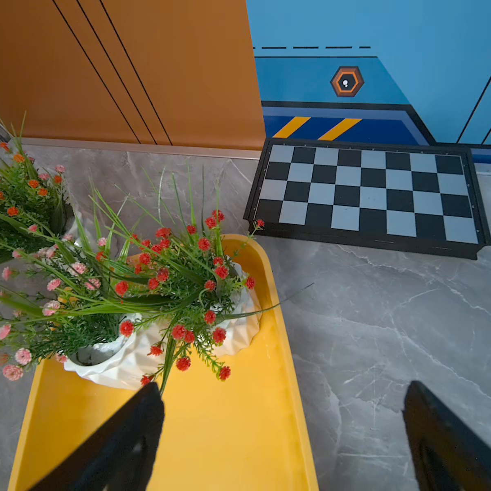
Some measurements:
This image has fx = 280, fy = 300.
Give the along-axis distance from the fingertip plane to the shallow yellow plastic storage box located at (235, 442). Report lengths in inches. 4.1 inches
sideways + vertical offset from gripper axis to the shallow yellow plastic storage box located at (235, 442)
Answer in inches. Left by 2.0 inches; down by 8.4 inches
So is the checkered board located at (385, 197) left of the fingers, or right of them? Right
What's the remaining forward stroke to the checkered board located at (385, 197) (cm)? 30.7 centimeters
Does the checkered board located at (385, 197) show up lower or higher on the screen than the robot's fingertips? Higher
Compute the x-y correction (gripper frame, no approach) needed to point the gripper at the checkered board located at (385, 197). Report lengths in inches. Right by 5.5 inches; down by 1.3 inches
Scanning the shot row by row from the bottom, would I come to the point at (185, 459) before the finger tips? Yes
